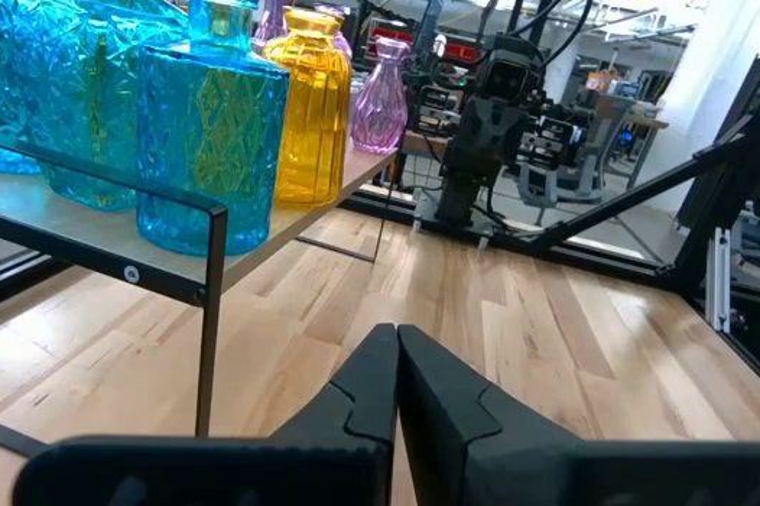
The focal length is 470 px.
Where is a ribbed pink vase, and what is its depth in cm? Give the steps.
Pixel: (379, 117)
Opposite edges: (363, 89), (407, 104)
Apparent size = √((407 - 363)² + (104 - 89)²) = 46 px
Actual size ≈ 4.7 cm
Distance from the camera = focal length × actual size / apparent size = 470 × 4.7 / 46 = 48.0 cm
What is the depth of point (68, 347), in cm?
34.9
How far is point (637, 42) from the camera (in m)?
3.96
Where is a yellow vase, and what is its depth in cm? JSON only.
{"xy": [302, 51], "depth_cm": 26.6}
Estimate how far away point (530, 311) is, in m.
0.56
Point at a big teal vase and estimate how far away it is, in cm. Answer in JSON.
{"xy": [213, 88], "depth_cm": 17.9}
